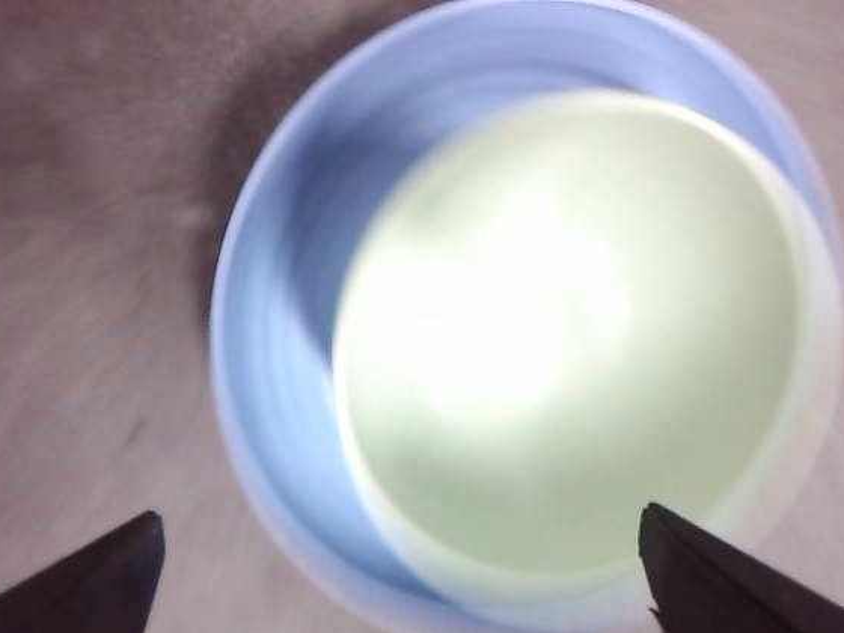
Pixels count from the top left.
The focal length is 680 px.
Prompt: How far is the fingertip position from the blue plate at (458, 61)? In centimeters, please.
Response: about 14.1 cm

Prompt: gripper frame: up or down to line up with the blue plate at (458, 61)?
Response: up

